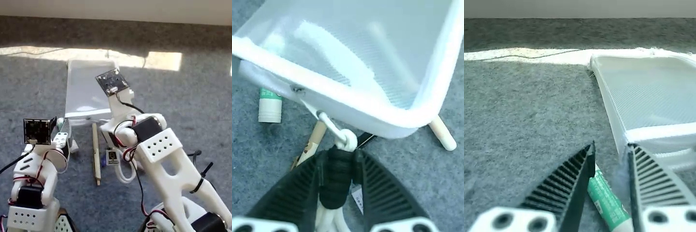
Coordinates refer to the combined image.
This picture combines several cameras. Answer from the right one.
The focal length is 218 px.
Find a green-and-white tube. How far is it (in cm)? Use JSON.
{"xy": [609, 203], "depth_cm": 17.5}
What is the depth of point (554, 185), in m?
0.091
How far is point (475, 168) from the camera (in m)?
0.215
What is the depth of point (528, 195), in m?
0.085
